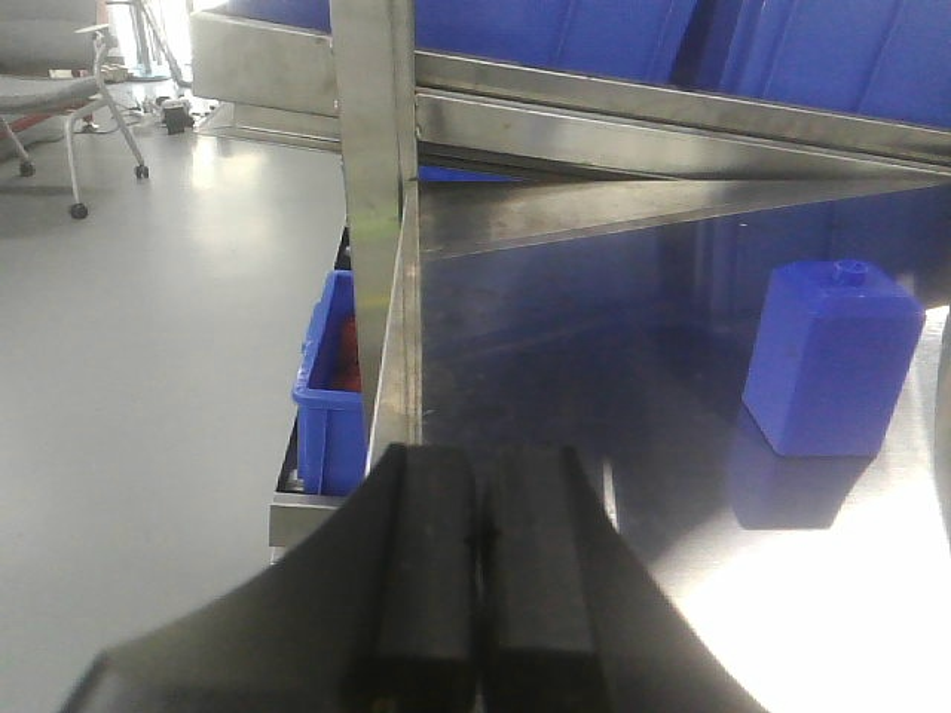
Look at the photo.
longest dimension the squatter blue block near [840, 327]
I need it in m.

roughly 0.079 m

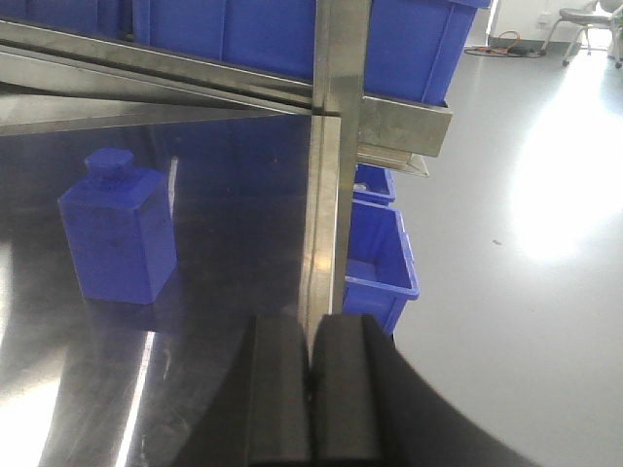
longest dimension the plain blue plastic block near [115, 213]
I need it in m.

roughly 0.095 m

